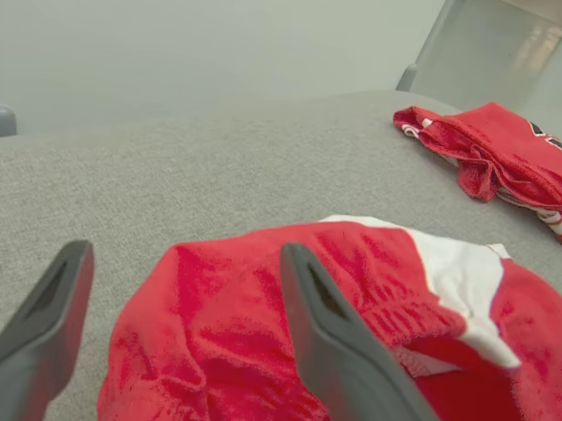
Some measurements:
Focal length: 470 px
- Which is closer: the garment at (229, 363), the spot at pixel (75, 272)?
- The spot at pixel (75, 272).
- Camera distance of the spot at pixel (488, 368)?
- About 14.9 centimetres.
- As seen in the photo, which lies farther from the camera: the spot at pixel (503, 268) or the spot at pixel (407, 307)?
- The spot at pixel (503, 268).
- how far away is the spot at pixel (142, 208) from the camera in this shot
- About 28.3 centimetres.
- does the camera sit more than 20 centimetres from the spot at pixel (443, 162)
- Yes.
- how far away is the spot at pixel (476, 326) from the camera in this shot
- About 14.8 centimetres.
